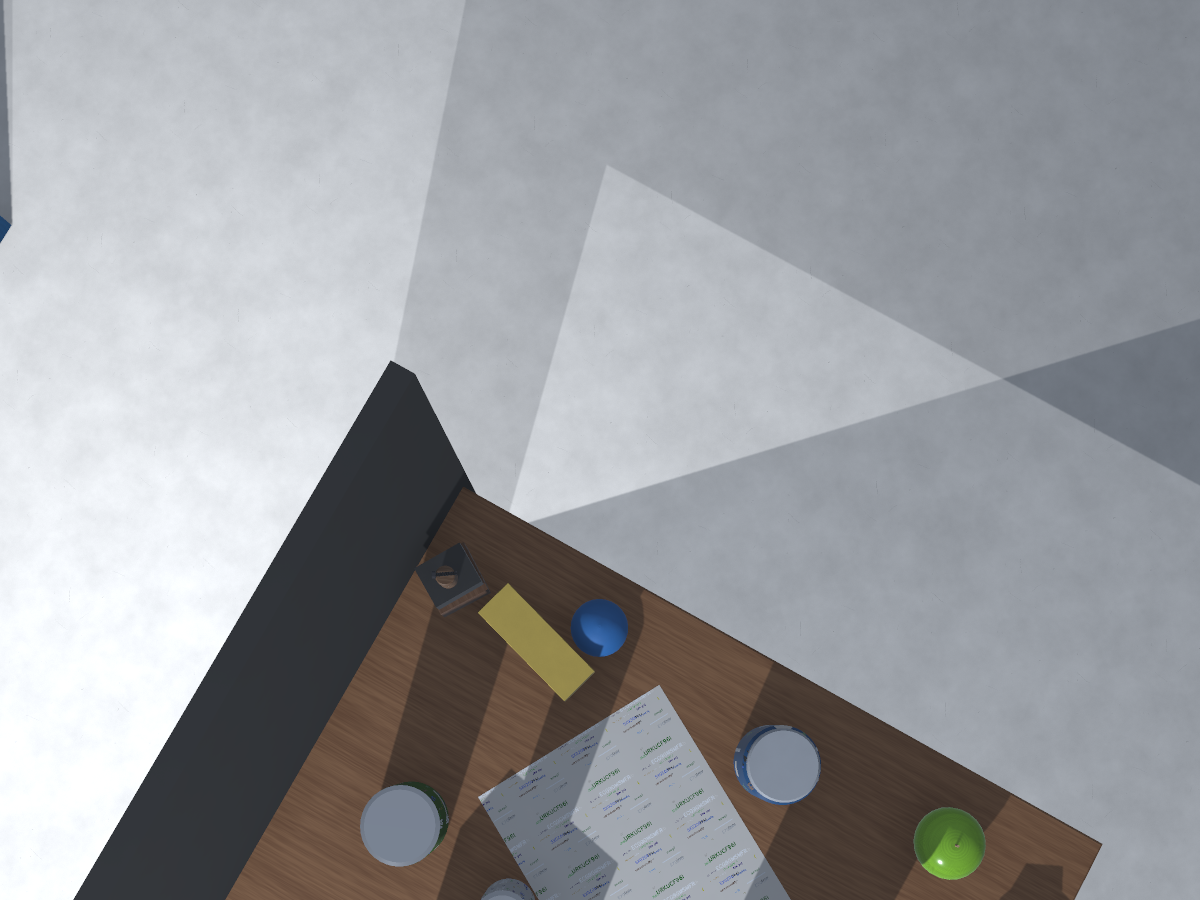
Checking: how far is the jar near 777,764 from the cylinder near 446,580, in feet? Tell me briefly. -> Somewhere around 1.1 ft.
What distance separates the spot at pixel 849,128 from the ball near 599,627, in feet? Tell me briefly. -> The distance is about 3.6 ft.
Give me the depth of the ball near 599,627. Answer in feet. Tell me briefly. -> Maybe 5.7 ft.
